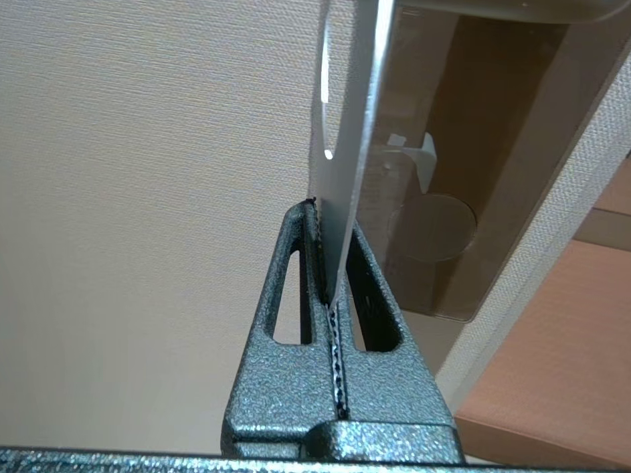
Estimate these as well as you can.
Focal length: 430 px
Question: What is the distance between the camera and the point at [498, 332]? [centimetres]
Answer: 24.1 centimetres

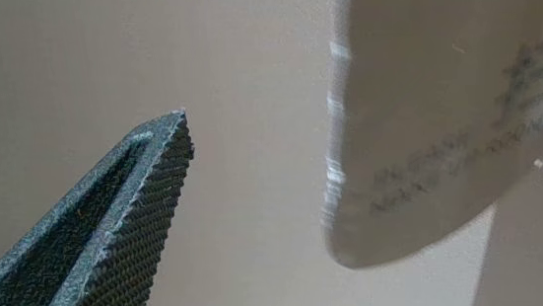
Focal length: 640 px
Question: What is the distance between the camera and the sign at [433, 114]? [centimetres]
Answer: 14.2 centimetres

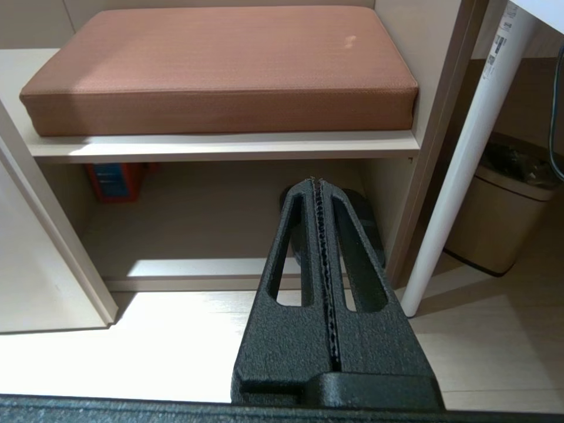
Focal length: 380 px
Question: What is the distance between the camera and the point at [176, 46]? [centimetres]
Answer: 74.4 centimetres

